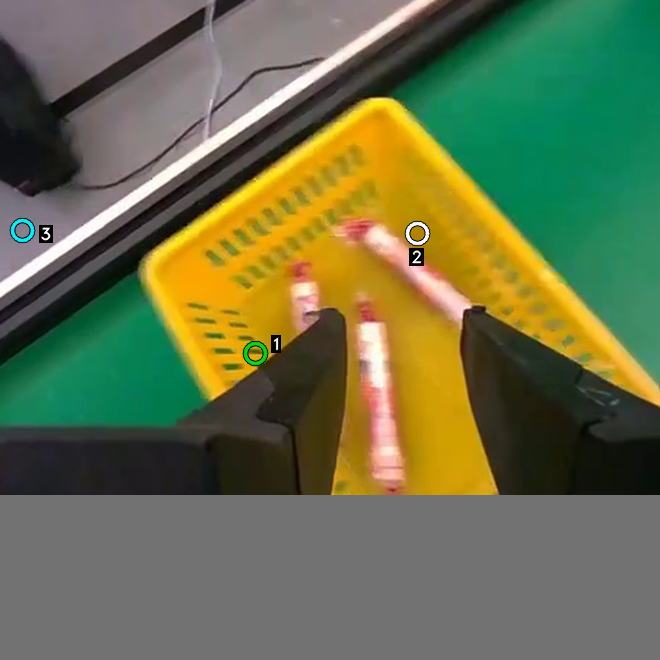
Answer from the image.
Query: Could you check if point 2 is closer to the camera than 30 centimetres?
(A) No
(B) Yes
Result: B
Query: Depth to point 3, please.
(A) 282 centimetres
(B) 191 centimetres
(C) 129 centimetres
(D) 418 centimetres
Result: C
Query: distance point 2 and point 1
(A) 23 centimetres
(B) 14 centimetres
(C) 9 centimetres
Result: C
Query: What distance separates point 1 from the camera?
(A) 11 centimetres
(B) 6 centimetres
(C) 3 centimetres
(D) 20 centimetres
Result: D
